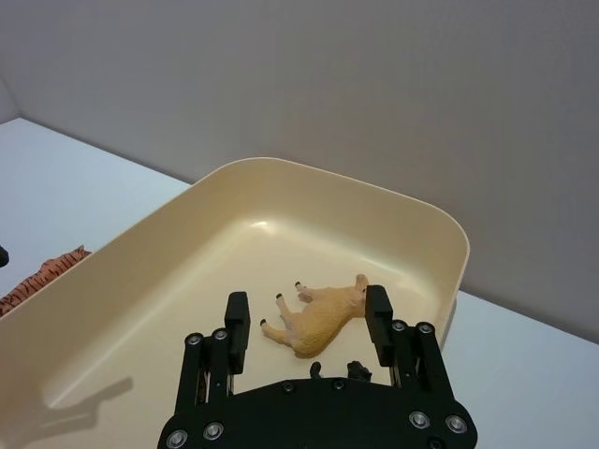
Input: Is the gap between the camera and the spot at [326, 264] smaller than 0.27 meters?
Output: No.
Input: For this image, determine the depth of the spot at [378, 26]. Give it in m. Leave out the unit.
Output: 0.253
Input: What is the true 3D distance from the spot at [326, 264] to the spot at [265, 122]? Give it in m. Leave out the unit.
Output: 0.154
Input: how far away is the spot at [265, 122] from the camera in this shot
Give it in m. Leave out the unit.
Output: 0.365
Input: how far apart the spot at [147, 119] and the spot at [248, 140]
Give it in m. Leave out the unit.
Output: 0.165
